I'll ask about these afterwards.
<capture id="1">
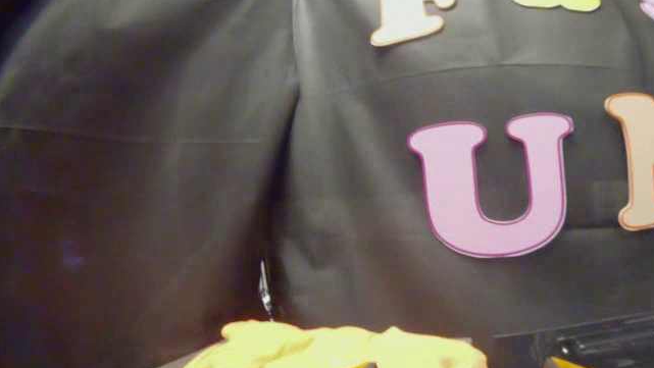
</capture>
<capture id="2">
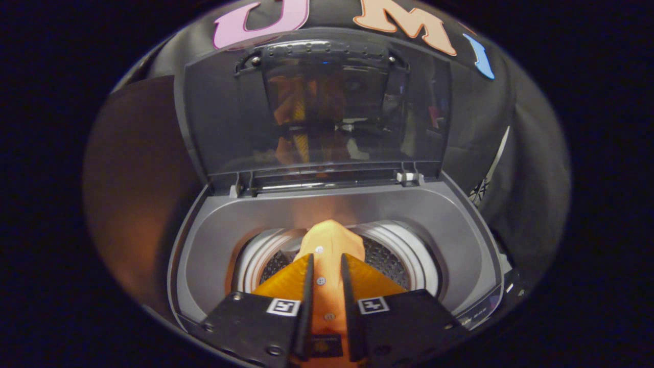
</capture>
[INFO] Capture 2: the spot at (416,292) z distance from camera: 6.3 cm
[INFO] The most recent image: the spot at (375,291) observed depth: 7.6 cm
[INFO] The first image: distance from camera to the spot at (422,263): 62.9 cm
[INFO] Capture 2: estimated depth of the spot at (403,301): 5.7 cm
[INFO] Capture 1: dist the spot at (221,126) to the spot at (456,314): 72.4 cm
